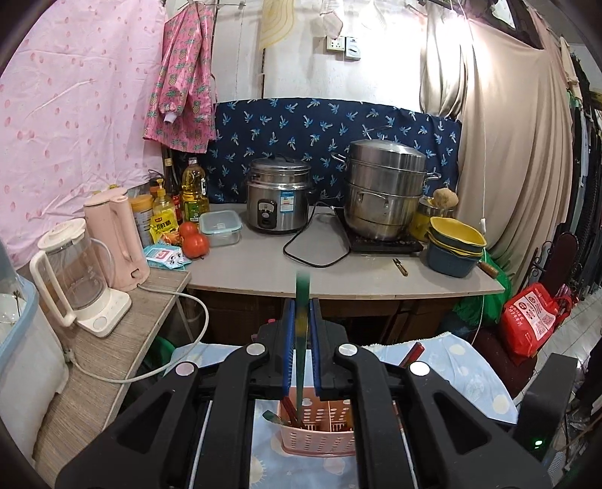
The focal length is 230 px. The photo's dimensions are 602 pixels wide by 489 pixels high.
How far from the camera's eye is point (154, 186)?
2.673 ft

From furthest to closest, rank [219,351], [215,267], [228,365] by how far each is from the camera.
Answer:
1. [215,267]
2. [219,351]
3. [228,365]

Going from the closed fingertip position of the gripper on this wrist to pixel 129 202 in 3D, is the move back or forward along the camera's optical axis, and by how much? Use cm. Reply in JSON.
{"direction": "forward", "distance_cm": 26.0}

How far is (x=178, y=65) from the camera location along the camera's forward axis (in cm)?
60.7

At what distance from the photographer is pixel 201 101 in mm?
755

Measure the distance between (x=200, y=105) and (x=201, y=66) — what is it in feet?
0.604

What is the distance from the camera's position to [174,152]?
0.977 metres

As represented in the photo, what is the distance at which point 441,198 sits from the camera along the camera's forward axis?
799 mm

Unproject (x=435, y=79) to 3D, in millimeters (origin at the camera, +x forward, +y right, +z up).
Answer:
(780, 658, 811)

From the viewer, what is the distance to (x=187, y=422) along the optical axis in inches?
1.78

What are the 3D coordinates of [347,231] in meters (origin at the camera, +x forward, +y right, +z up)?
(0.814, 0.163, 0.044)

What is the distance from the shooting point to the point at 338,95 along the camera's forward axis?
943mm

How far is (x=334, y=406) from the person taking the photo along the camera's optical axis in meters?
0.261

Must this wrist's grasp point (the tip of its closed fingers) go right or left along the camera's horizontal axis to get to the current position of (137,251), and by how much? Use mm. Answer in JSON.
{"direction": "left", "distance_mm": 370}

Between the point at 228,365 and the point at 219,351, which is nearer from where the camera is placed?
the point at 228,365

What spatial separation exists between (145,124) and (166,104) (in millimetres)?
116

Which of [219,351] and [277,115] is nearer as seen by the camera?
[219,351]

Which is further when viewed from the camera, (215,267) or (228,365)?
(215,267)

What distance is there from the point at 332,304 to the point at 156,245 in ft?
2.003

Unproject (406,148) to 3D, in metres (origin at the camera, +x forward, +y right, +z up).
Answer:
(0.631, 0.331, 0.300)

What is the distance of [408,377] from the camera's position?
0.197ft

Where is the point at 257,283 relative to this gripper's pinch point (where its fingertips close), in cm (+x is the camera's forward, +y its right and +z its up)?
(47.5, -11.6, -7.0)

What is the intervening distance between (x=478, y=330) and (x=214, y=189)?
140.3 centimetres

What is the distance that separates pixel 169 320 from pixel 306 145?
0.872m

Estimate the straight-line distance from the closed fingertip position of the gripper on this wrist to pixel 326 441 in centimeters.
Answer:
22.9

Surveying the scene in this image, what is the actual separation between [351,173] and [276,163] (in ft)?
0.867

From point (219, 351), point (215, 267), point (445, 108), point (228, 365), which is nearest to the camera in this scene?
point (228, 365)
